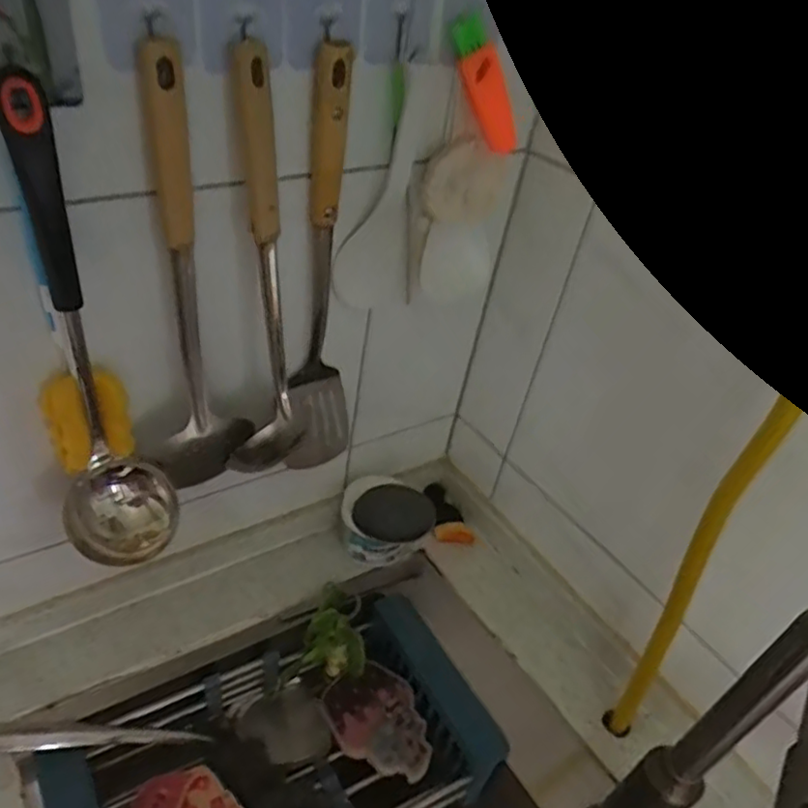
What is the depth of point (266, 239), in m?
0.486
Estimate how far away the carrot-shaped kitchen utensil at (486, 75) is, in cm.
48.9
